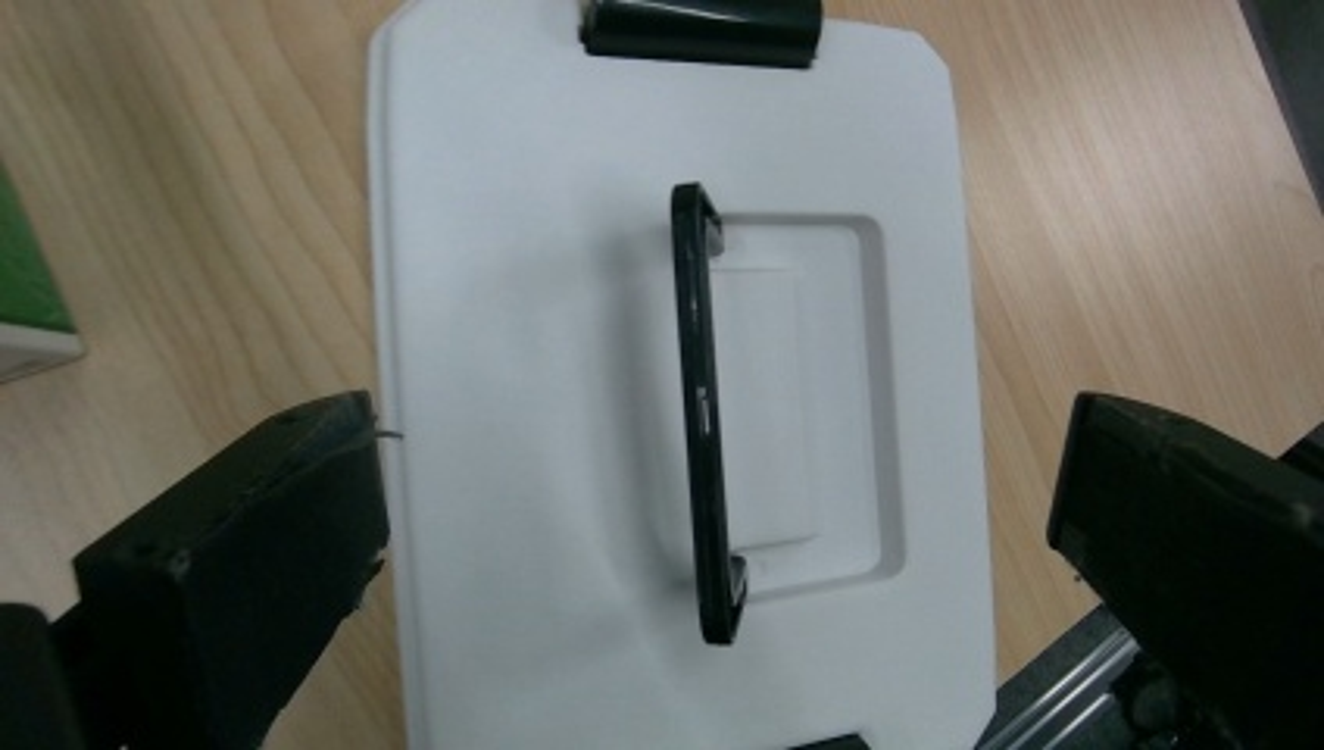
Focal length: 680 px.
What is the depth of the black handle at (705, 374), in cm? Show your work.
True size ≈ 10.2 cm
Opposite edges: (692, 184), (725, 643)
Size in the image = √((725 − 692)² + (643 − 184)²) = 460 px
Depth = focal length × true size ÷ size in the image = 680 × 10.2 ÷ 460 = 15.1 cm
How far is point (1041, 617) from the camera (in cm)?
25.3
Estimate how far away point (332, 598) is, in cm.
7.7
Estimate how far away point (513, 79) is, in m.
0.18
